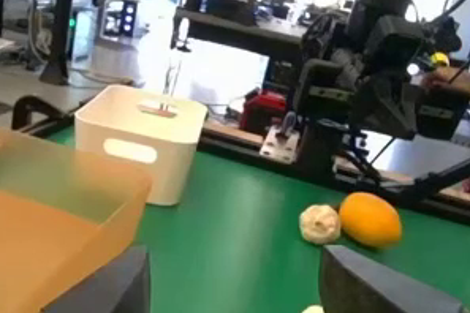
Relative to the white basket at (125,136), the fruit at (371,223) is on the right in the image.
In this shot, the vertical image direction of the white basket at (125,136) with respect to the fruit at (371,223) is up.
